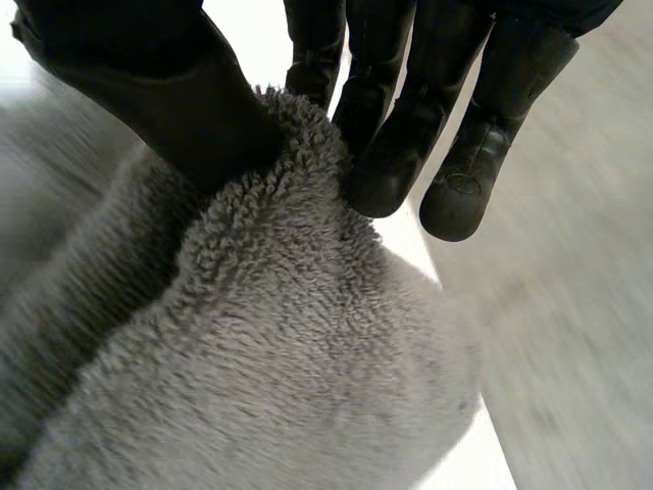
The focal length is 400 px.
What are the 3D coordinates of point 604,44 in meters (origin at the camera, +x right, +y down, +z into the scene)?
(0.447, -0.313, 0.632)

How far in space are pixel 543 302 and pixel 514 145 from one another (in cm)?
26.7

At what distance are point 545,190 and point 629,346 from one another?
24.9 centimetres

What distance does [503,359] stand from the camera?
607 millimetres

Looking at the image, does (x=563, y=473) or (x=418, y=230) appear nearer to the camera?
(x=563, y=473)

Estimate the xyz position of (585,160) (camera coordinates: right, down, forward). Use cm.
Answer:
(40.0, -12.3, 60.8)

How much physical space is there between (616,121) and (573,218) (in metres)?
0.16

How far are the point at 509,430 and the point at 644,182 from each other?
1.310 ft

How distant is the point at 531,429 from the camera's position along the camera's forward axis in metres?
0.56

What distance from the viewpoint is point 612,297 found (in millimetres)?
546

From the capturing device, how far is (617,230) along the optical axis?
1.841 ft

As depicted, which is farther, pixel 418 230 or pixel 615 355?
pixel 418 230

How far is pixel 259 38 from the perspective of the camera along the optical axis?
495 mm

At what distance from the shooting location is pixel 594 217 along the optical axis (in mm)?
582

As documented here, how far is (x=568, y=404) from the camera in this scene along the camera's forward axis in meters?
0.55

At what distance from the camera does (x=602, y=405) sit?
0.52m

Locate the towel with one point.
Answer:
(286,388)
